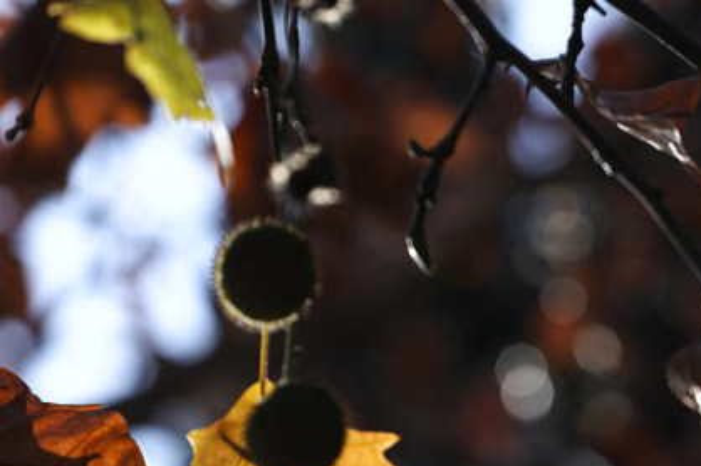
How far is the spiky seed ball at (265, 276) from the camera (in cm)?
157.6
